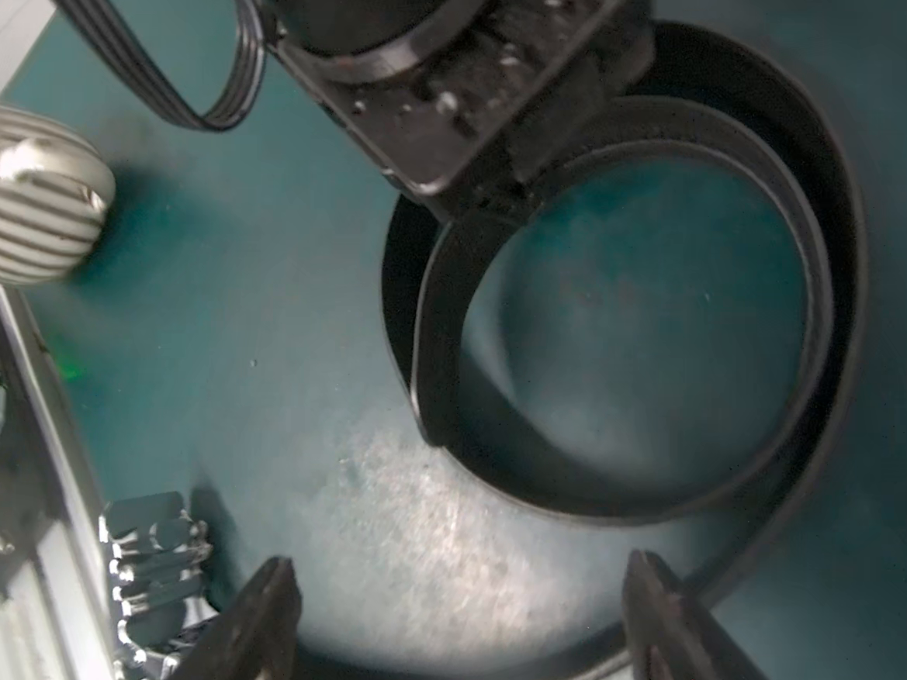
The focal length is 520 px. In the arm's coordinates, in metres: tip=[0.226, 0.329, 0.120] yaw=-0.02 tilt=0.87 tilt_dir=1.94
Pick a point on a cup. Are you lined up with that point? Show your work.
Cup: at (8, 184)
Spot straight below the gripper: (563, 541)
Offset right in the image ≈ -0.287 m
Offset up in the image ≈ 0.166 m
Image right, in the arm's axes = (cos(yaw), sin(yaw)) = (cos(-0.02), sin(-0.02)) = (1.000, -0.020)
Image up, in the arm's axes = (-sin(yaw), cos(yaw)) = (0.020, 1.000)
Move = offset right · image right + offset up · image up = -0.287 · (1.000, -0.020) + 0.166 · (0.020, 1.000) = (-0.284, 0.172) m
Target = tip + move = (0.226, 0.329) + (-0.284, 0.172) = (-0.058, 0.501) m
Distance to move = √((-0.284)² + 0.172²) = 0.332 m
Lined up (within 0.02 m)? 0.332 ≥ 0.02, so no
